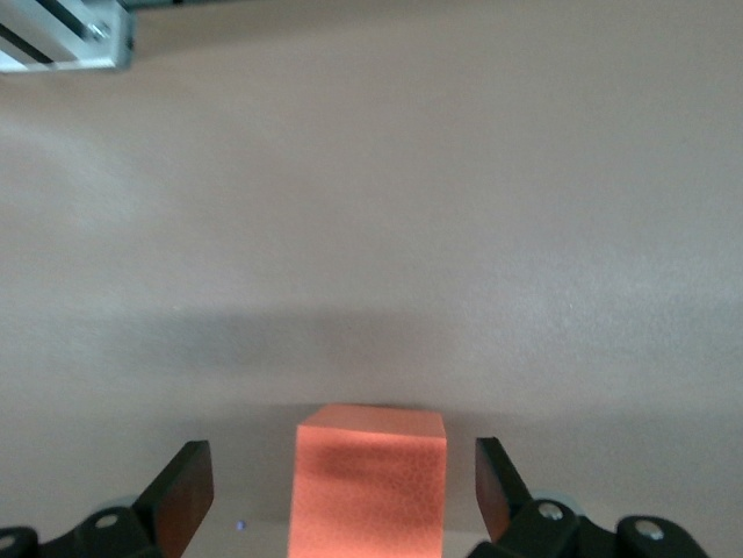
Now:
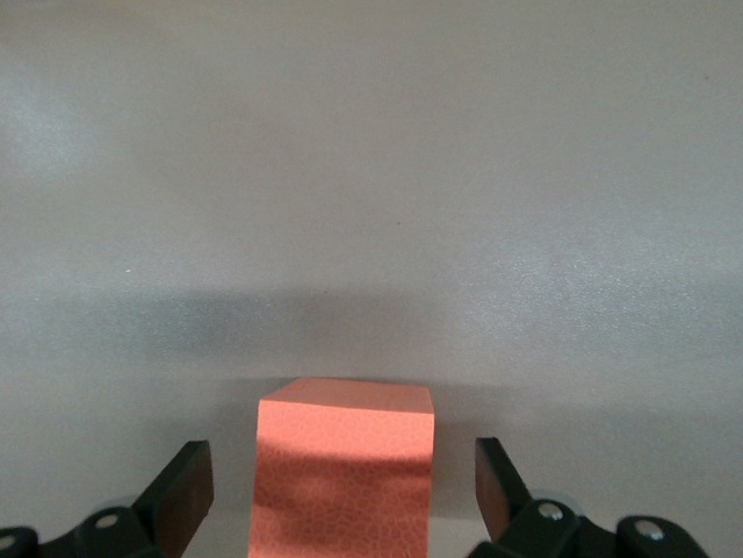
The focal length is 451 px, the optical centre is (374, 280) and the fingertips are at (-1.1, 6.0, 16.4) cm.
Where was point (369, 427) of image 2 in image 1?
[391, 450]
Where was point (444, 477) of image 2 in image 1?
[455, 494]
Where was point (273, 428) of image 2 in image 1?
[310, 450]
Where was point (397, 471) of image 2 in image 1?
[416, 487]
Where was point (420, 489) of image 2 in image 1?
[436, 503]
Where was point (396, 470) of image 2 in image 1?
[415, 486]
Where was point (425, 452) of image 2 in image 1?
[440, 471]
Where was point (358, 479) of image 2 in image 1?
[382, 494]
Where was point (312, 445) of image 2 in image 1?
[343, 465]
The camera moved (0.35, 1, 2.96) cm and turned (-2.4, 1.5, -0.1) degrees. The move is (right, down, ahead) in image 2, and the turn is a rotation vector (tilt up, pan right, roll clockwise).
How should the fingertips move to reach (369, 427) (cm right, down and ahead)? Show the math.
Match in image 1: (391, 450)
Lens distortion: small
With the camera's turn undone = (391, 450) rotated by (2.4, -1.5, 0.1) degrees = (379, 429)
Shift in x = 379 - 369 = 10 px
Pixels from centre = 379 - 374 = 5 px
Depth = (focal length * move right - pixels from centre * move ahead) / shift = (451 * 0.35 - 5 * 2.96) / 10 = (157.85 - 14.8) / 10 = 143.05 / 10 = 14.3 cm
Right of the camera = (x - centre x) * depth / focal length = (369 - 374) * 14.3 / 451 = -0.2 cm
Down from the camera = (y - centre y) * depth / focal length = (427 - 280) * 14.3 / 451 = 4.7 cm
From the fingertips = (right, down, depth) - fingertips = (-0.2, 4.7, 14.3) - (-1.1, 6.0, 16.4) = (0.9, -1.3, -2.1) cm
Would closing now pinch that exact spot? maybe
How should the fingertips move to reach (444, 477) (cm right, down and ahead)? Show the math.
Match in image 1: (455, 494)
Lens distortion: small
With the camera's turn undone = (455, 494) rotated by (2.4, -1.5, 0.1) degrees = (441, 471)
Shift in y = 471 - 477 = -6 px, too small to triangulate
Depth by eye ~ 20.6 cm
Right of the camera = (x - centre x) * depth / focal length = (444 - 374) * 20.6 / 451 = 3.2 cm
Down from the camera = (y - centre y) * depth / focal length = (477 - 280) * 20.6 / 451 = 9.0 cm
From the fingertips = (right, down, depth) - fingertips = (3.2, 9.0, 20.6) - (-1.1, 6.0, 16.4) = (4.3, 3.0, 4.2) cm
Would closing now pinch that exact spot? no
